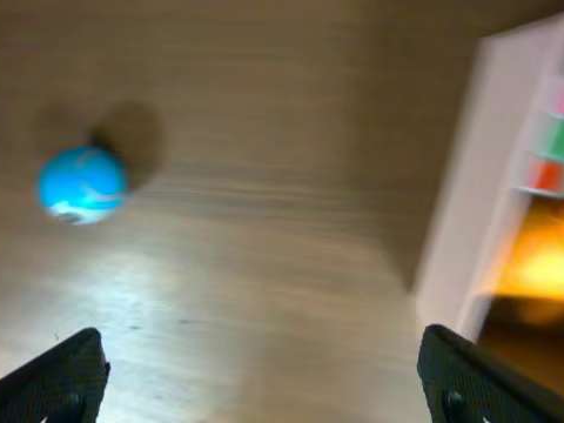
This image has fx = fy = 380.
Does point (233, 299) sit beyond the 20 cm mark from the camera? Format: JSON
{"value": true}
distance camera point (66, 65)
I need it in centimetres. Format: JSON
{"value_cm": 29.4}
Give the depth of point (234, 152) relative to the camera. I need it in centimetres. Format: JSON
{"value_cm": 28.8}
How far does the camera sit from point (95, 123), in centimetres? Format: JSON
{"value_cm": 30.5}
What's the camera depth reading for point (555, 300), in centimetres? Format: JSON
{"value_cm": 25.9}
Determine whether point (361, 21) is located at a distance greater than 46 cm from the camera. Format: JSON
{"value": false}
